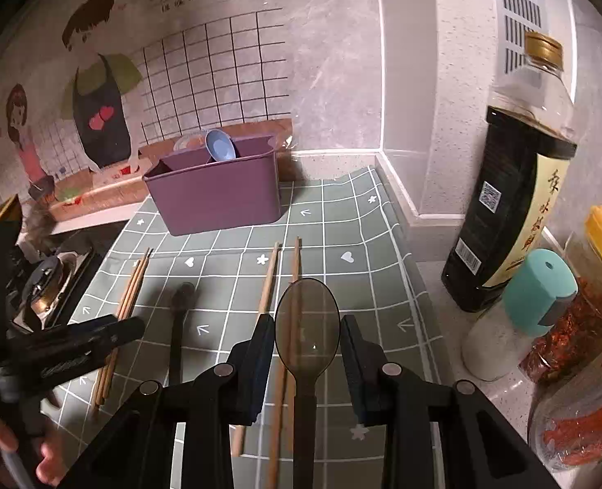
For this image, is the camera closer to the dark bottle at <513, 207> or not, when compared with the purple holder at <218, 191>?
Yes
The green checked mat at <349, 239> is how far from the spot at pixel <340, 436>? Answer in m.
About 0.223 m
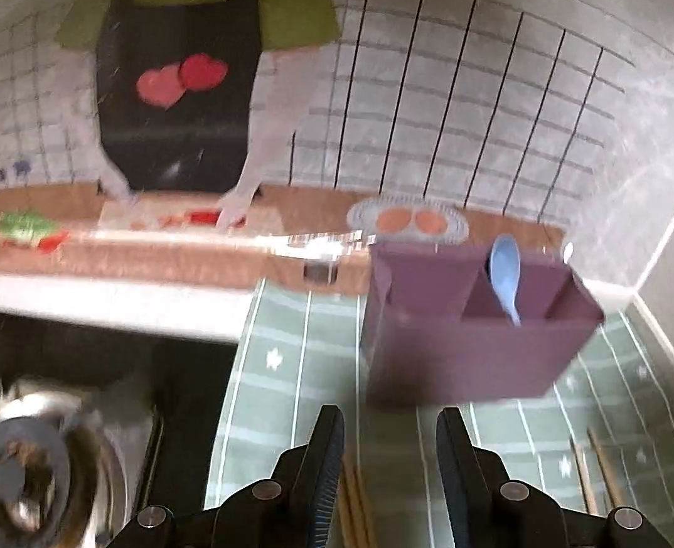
For this image, is the camera closer to the wall poster at <449, 79> or not, when compared with the spot at pixel <177, 317>?
Yes
The spot at pixel <177, 317> is how far from the wall poster at <449, 79>? Answer in m.
About 0.328 m
